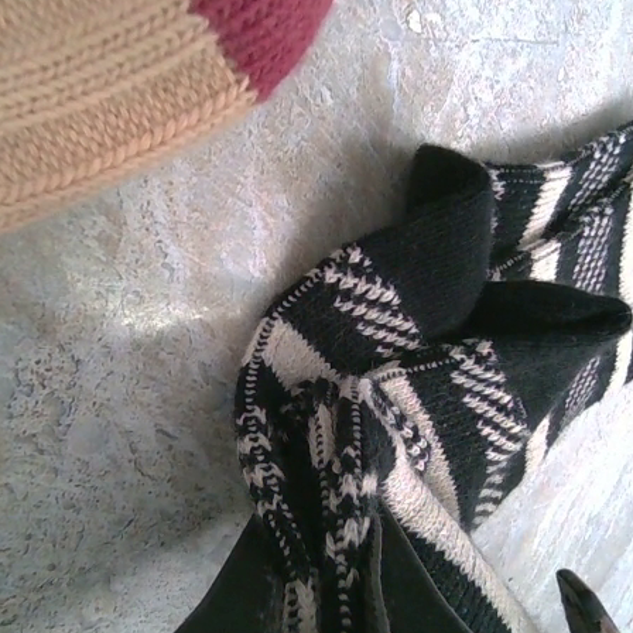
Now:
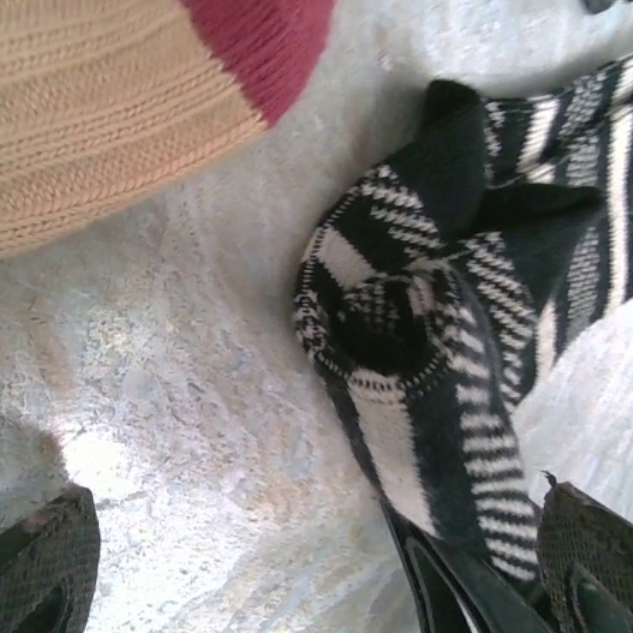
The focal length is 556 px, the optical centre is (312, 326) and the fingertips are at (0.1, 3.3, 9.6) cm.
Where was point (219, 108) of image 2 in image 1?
[187, 69]
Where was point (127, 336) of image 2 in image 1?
[72, 377]
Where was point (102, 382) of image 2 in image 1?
[39, 437]
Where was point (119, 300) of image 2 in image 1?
[59, 331]
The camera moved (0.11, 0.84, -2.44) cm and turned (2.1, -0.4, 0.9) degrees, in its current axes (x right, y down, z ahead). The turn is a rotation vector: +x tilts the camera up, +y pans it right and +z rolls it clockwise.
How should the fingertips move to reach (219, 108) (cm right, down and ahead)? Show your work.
Same point in image 1: (187, 69)
Lens distortion: small
Corrected for the turn = (187, 69) rotated by (-2.1, 0.4, -0.9) degrees = (189, 96)
Shift in x = 189 − 219 = -30 px
Pixels from centre = 189 − 312 = -123 px
Depth = (focal length × move right − pixels from centre × move ahead) ÷ shift = (556 × 0.11 − (-123) × (-2.44)) ÷ (-30) = (61.16 − 300.12) ÷ (-30) = -238.96 ÷ (-30) = 8.0 cm
Right of the camera = (x − centre x) × depth ÷ focal length = (219 − 312) × 8.0 ÷ 556 = -1.3 cm
Down from the camera = (y − centre y) × depth ÷ focal length = (108 − 326) × 8.0 ÷ 556 = -3.1 cm
From the fingertips = (right, down, depth) − fingertips = (-1.3, -3.1, 8.0) − (0.1, 3.3, 9.6) = (-1.4, -6.4, -1.6) cm
Between the fingers? no
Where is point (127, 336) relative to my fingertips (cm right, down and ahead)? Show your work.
Same point in image 1: (72, 377)
Lens distortion: small
Corrected for the turn = (72, 377) rotated by (-2.1, 0.4, -0.9) degrees = (77, 401)
Shift in y = 401 − 336 = 65 px
Pixels from centre = 401 − 326 = 75 px
Depth = (focal length × move down − pixels from centre × move ahead) ÷ shift = (556 × 0.84 − 75 × (-2.44)) ÷ 65 = (467.04 − (-183)) ÷ 65 = 650.04 ÷ 65 = 10.0 cm
Right of the camera = (x − centre x) × depth ÷ focal length = (127 − 312) × 10.0 ÷ 556 = -3.3 cm
Down from the camera = (y − centre y) × depth ÷ focal length = (336 − 326) × 10.0 ÷ 556 = 0.2 cm
From the fingertips = (right, down, depth) − fingertips = (-3.3, 0.2, 10.0) − (0.1, 3.3, 9.6) = (-3.4, -3.1, 0.4) cm
Between the fingers? no
